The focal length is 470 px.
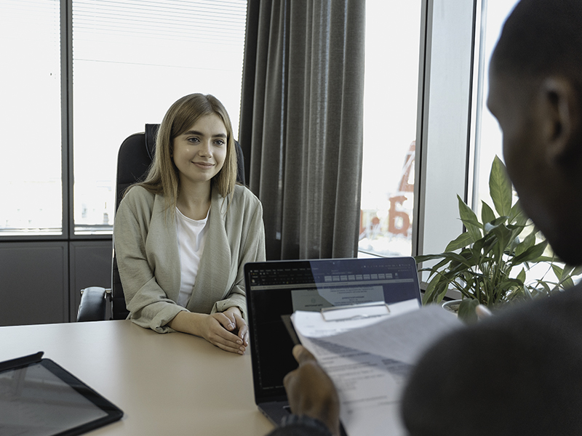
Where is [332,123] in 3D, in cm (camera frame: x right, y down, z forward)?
(19, -42, 213)

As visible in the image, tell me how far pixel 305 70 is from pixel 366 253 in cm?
97

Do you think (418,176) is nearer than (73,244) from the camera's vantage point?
Yes

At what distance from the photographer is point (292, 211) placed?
2.51 m

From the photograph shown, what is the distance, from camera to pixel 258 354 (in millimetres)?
848

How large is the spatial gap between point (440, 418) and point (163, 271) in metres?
1.27

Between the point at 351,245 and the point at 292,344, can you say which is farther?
the point at 351,245

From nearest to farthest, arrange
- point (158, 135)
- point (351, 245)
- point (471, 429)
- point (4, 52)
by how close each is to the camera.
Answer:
point (471, 429), point (158, 135), point (351, 245), point (4, 52)

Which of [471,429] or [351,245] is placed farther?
[351,245]

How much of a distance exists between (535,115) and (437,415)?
0.21 meters

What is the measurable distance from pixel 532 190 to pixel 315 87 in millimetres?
1956

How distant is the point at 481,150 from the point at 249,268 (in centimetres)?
132

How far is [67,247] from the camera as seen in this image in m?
2.87

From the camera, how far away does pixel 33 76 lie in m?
2.79

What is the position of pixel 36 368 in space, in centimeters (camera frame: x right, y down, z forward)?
(-52, 31, 96)

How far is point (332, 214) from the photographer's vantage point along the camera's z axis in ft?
7.09

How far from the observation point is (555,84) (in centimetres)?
31

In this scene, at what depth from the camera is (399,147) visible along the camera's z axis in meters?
2.15

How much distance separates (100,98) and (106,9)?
543mm

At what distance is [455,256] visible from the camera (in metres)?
1.17

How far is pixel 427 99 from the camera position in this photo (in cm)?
188

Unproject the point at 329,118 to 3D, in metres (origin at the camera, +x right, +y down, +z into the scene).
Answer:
(0.18, -0.45, 2.13)

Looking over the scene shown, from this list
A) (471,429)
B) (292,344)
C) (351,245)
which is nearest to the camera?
(471,429)
